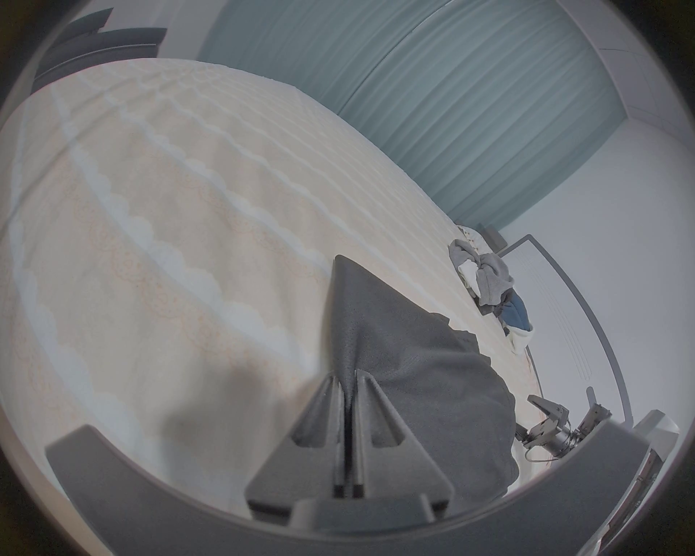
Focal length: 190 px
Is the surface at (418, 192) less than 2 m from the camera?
yes

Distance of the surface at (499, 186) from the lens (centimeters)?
120.3 cm

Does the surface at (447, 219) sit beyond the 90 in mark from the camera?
no

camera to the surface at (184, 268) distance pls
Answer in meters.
0.084 m

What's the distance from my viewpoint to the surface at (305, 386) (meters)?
0.094 m

